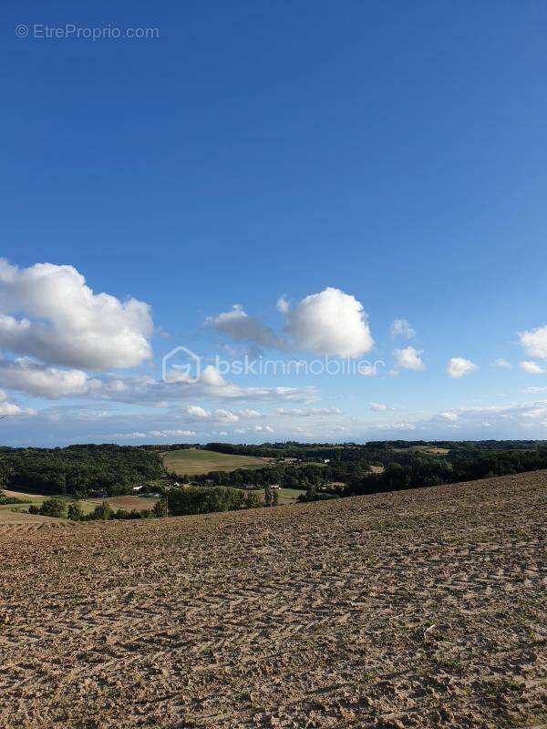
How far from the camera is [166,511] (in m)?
59.0

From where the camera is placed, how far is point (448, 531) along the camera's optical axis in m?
19.7

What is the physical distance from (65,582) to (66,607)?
3169mm

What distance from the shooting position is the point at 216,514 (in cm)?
4103

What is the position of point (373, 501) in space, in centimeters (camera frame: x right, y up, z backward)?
(785, -1079, -3706)

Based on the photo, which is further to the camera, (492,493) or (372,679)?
(492,493)

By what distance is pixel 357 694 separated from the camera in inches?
282

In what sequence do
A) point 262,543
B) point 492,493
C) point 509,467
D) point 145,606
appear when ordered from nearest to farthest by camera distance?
point 145,606, point 262,543, point 492,493, point 509,467

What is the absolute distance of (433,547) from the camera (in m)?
16.8

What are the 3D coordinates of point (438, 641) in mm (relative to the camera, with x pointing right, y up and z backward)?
(3074, -5157, -8758)

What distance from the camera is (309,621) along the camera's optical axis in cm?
1028

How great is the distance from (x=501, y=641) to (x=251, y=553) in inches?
446

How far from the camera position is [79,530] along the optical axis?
32875mm

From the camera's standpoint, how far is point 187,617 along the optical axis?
11133mm

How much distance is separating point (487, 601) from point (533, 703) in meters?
4.43

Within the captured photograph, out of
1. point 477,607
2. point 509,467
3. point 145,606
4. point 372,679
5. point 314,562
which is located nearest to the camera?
point 372,679

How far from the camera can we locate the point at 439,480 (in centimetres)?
5638

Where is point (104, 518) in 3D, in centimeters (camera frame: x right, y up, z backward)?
(-2194, -2005, -6116)

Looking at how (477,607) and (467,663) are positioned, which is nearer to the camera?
(467,663)

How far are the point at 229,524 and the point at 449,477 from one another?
3762 centimetres

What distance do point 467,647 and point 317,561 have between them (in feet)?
26.1

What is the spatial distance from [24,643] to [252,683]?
5.72 m

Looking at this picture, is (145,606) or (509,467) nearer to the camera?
(145,606)
